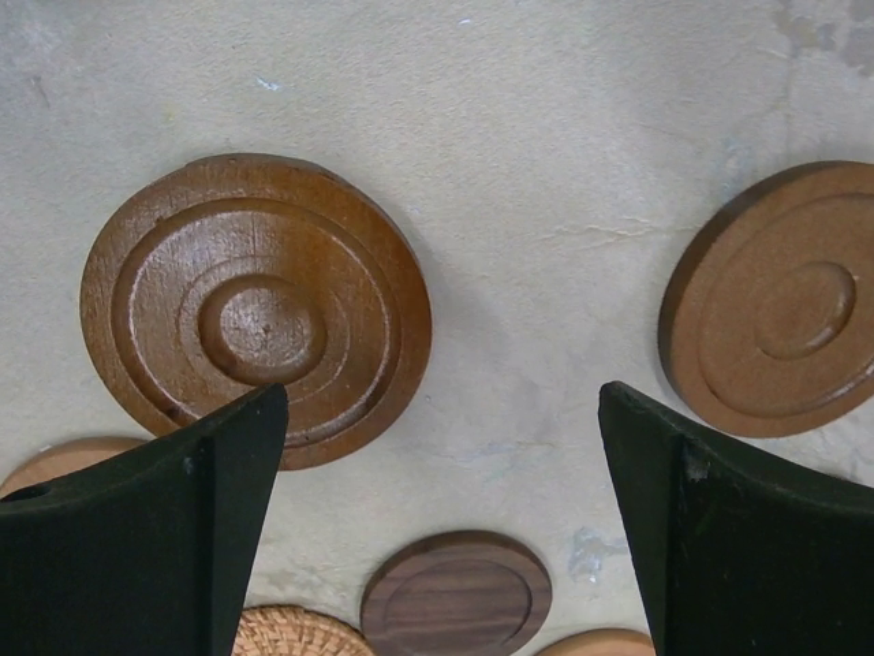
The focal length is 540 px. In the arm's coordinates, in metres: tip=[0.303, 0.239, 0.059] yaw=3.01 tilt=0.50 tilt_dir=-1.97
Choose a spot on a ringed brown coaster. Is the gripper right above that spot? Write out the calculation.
Ringed brown coaster: pixel (250, 269)
Spot straight below the gripper: (427, 339)
Offset right in the picture ≈ -0.055 m
Offset up in the picture ≈ 0.026 m
Picture right, in the arm's axes = (cos(yaw), sin(yaw)) = (cos(3.01), sin(3.01)) = (-0.991, 0.131)
Picture up, in the arm's axes = (-sin(yaw), cos(yaw)) = (-0.131, -0.991)
Move = offset right × picture right + offset up × picture up = -0.055 × (-0.991, 0.131) + 0.026 × (-0.131, -0.991) = (0.051, -0.033) m
Goal = tip + move = (0.303, 0.239) + (0.051, -0.033) = (0.354, 0.206) m
Distance to move = √(0.051² + (-0.033)²) = 0.061 m
Lined up (within 0.02 m)? 0.061 ≥ 0.02, so no
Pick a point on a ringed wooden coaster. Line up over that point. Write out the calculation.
Ringed wooden coaster: pixel (766, 324)
Spot straight below the gripper: (427, 339)
Offset right in the picture ≈ 0.128 m
Offset up in the picture ≈ -0.002 m
Picture right, in the arm's axes = (cos(yaw), sin(yaw)) = (cos(3.01), sin(3.01)) = (-0.991, 0.131)
Picture up, in the arm's axes = (-sin(yaw), cos(yaw)) = (-0.131, -0.991)
Move = offset right × picture right + offset up × picture up = 0.128 × (-0.991, 0.131) + (-0.002) × (-0.131, -0.991) = (-0.127, 0.019) m
Goal = tip + move = (0.303, 0.239) + (-0.127, 0.019) = (0.176, 0.258) m
Distance to move = √((-0.127)² + 0.019²) = 0.128 m
Lined up before moving (within 0.02 m)? 0.128 ≥ 0.02, so no
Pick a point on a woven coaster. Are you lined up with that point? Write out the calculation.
Woven coaster: pixel (271, 629)
Spot straight below the gripper: (427, 339)
Offset right in the picture ≈ -0.072 m
Offset up in the picture ≈ -0.142 m
Picture right, in the arm's axes = (cos(yaw), sin(yaw)) = (cos(3.01), sin(3.01)) = (-0.991, 0.131)
Picture up, in the arm's axes = (-sin(yaw), cos(yaw)) = (-0.131, -0.991)
Move = offset right × picture right + offset up × picture up = -0.072 × (-0.991, 0.131) + (-0.142) × (-0.131, -0.991) = (0.090, 0.131) m
Goal = tip + move = (0.303, 0.239) + (0.090, 0.131) = (0.393, 0.370) m
Distance to move = √(0.090² + 0.131²) = 0.159 m
Lined up (within 0.02 m)? 0.159 ≥ 0.02, so no
